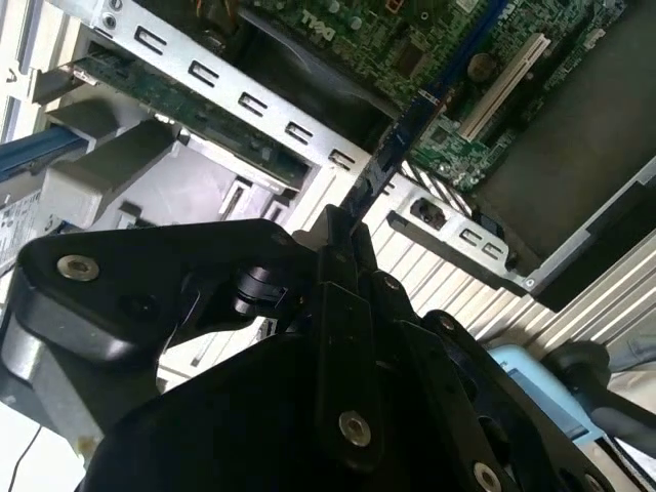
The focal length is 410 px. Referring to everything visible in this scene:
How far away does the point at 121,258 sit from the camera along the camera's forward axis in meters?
0.079

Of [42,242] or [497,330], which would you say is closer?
[42,242]

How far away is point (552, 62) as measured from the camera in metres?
0.303

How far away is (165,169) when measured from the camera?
34.7 cm

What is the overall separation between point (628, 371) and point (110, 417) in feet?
3.313

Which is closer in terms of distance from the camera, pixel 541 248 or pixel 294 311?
pixel 294 311

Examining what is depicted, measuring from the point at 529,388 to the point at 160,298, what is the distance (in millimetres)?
487

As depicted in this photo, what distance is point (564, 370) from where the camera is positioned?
0.474m

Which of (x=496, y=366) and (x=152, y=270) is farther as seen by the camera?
(x=496, y=366)

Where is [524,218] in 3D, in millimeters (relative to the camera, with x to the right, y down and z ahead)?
(140, -19, 286)

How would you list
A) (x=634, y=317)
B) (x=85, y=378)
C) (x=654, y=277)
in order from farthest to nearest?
(x=634, y=317) > (x=654, y=277) > (x=85, y=378)

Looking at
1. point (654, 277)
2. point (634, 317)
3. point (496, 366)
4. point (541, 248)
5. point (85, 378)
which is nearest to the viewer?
point (85, 378)

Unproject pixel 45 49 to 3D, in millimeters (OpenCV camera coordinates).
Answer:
(-143, -99, 204)

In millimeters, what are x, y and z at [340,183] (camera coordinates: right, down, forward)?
(12, -55, 365)

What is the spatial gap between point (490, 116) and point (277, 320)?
27.5cm

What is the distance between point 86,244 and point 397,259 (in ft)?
1.142

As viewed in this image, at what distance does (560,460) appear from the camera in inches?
3.12

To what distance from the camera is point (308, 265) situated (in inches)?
4.43

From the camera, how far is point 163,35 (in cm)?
15.4

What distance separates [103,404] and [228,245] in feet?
0.149

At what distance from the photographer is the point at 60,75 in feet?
0.751

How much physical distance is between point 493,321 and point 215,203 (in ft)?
1.045

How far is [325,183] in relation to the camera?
0.364 m
